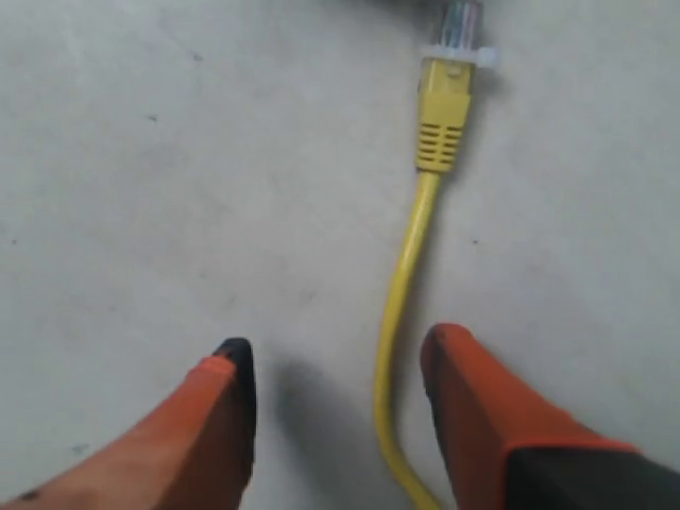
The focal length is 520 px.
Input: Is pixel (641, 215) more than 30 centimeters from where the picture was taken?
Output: no
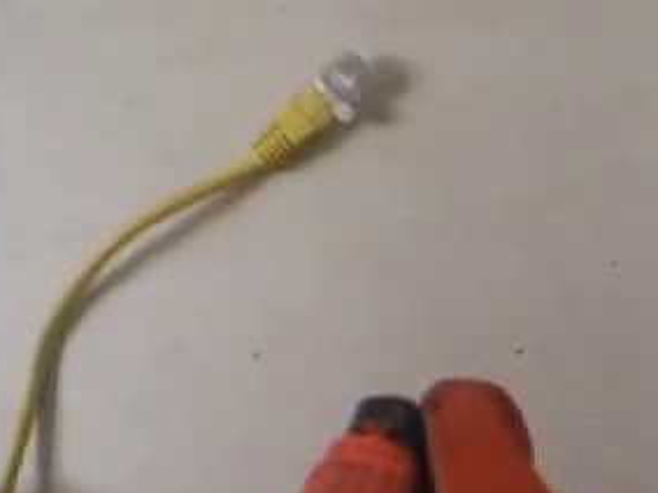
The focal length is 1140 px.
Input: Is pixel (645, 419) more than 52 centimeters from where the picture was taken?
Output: no
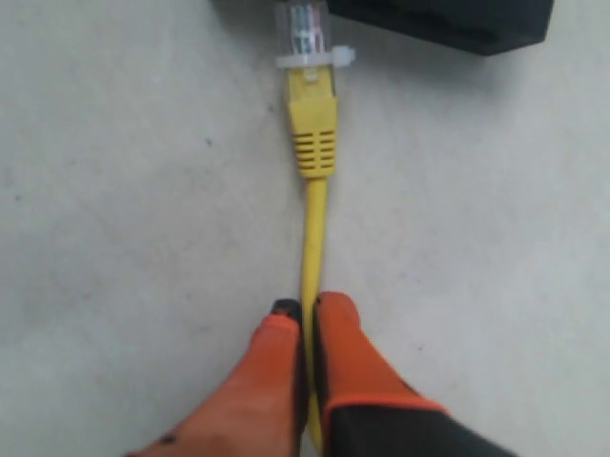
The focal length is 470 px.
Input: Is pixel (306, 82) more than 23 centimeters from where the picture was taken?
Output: no
